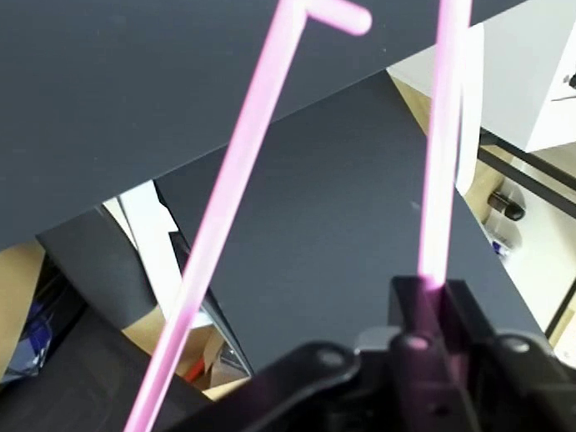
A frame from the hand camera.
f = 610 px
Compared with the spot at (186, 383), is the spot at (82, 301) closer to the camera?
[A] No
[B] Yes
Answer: A
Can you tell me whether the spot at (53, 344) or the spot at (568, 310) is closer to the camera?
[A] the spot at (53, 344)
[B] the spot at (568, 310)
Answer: A
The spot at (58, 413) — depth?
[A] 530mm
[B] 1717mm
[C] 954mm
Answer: C
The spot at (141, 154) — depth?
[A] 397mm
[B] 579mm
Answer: B
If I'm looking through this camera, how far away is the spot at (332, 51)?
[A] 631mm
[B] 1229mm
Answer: A
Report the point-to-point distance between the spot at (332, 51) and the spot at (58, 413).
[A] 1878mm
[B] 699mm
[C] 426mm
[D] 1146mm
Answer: B
